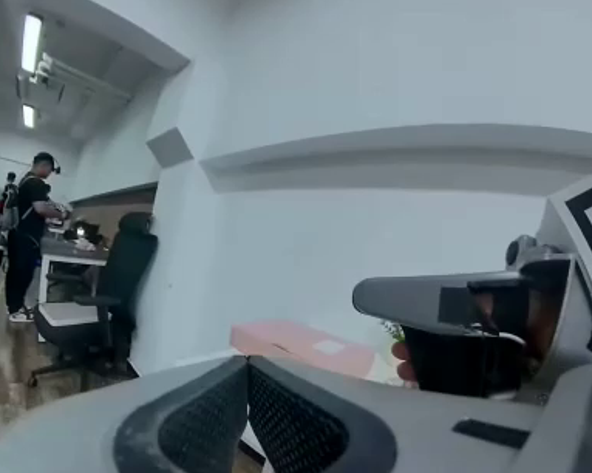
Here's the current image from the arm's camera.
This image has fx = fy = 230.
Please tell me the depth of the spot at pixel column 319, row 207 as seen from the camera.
97.9 centimeters.
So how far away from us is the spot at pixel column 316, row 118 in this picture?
87.0 centimeters.
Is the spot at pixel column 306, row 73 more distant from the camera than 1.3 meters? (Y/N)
N.
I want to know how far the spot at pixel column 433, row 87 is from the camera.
66.9 centimeters.
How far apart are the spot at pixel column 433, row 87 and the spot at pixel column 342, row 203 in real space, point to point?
52.3 centimeters.
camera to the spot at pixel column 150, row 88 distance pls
214.4 centimeters.
